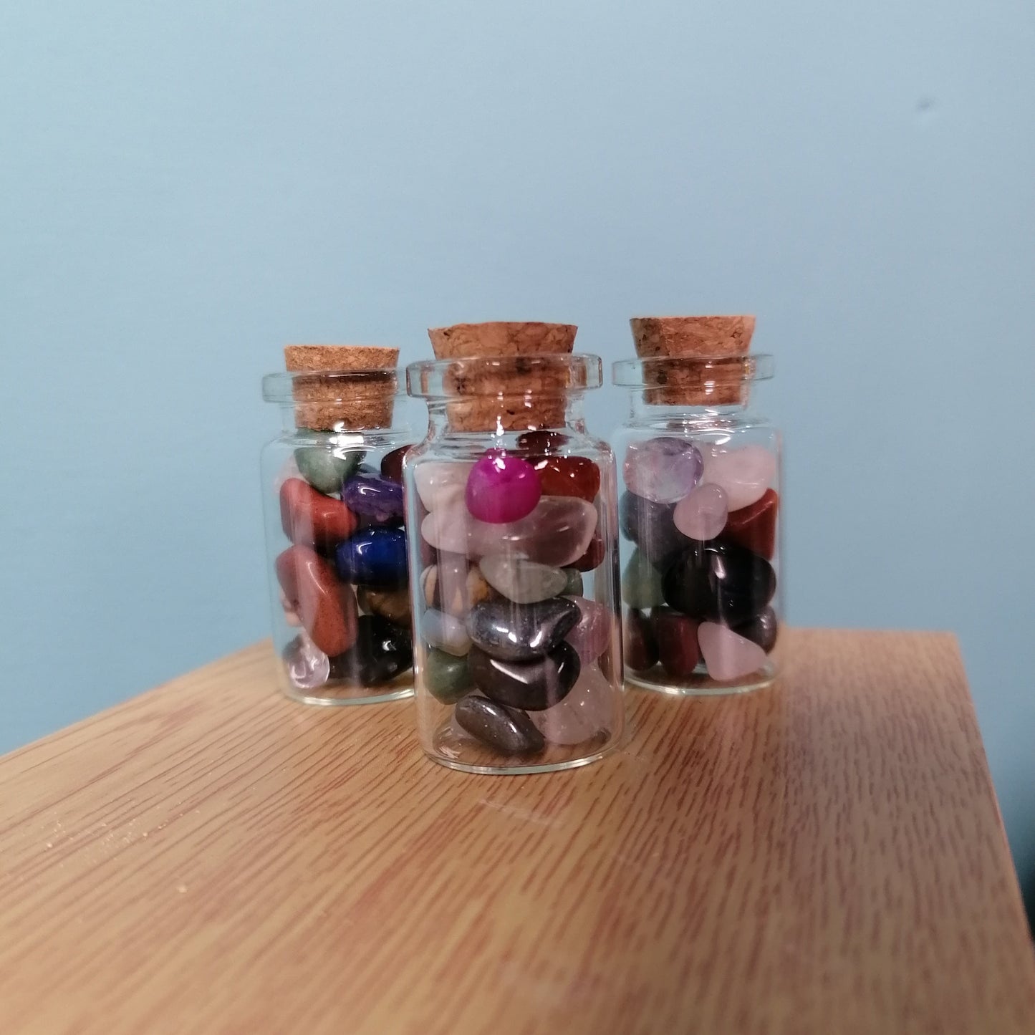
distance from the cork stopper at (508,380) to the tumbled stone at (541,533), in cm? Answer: 1.7 centimeters
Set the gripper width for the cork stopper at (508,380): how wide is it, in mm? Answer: 15 millimeters
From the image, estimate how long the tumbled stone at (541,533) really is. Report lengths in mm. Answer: 14 millimeters
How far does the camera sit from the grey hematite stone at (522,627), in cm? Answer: 14.9 centimeters
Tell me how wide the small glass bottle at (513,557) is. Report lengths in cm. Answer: 2.2 centimeters
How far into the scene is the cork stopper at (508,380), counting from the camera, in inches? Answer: 6.0 inches
